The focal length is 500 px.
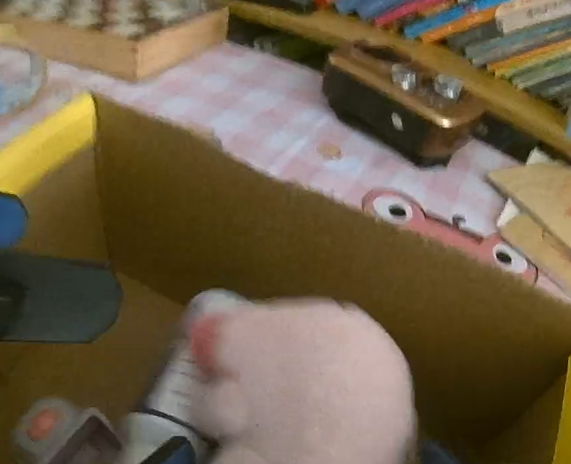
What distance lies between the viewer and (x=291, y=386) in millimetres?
157

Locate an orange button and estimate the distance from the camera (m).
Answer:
(45, 423), 0.173 m

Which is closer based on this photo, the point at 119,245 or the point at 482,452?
the point at 482,452

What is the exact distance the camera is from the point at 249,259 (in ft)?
0.719

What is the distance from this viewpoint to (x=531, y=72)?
0.483m

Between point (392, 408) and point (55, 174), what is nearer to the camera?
point (392, 408)

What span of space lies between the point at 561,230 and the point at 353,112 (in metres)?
0.205

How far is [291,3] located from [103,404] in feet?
1.563

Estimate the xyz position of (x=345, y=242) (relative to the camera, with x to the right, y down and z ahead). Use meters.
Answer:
(0.022, 0.004, 0.188)

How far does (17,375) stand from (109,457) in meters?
0.090

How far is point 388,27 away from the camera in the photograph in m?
0.542

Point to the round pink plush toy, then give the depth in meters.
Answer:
(309,418), 0.150 meters

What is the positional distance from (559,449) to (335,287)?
0.356 feet

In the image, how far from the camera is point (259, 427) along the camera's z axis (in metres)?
0.152

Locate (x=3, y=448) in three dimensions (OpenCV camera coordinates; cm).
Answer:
(-13.9, 9.8, 19.8)

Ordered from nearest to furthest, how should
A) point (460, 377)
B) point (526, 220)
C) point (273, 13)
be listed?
point (460, 377) < point (526, 220) < point (273, 13)

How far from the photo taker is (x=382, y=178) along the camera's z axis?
39.4cm

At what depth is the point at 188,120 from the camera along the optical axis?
16.41 inches

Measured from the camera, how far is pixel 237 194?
0.659 feet
